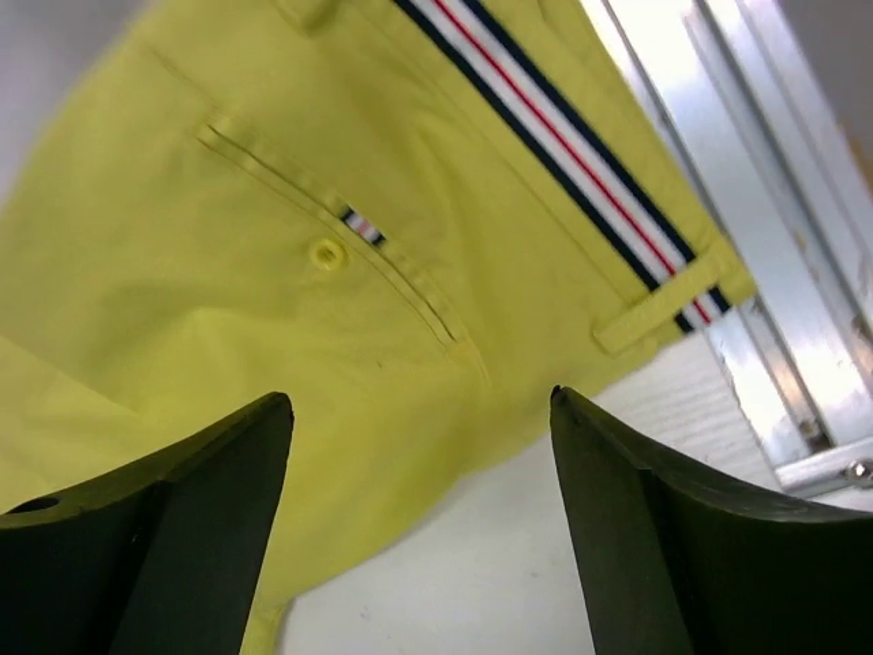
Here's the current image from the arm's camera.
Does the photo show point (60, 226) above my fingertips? yes
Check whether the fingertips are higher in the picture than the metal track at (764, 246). no
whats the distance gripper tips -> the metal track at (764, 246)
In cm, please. 15.7 centimeters
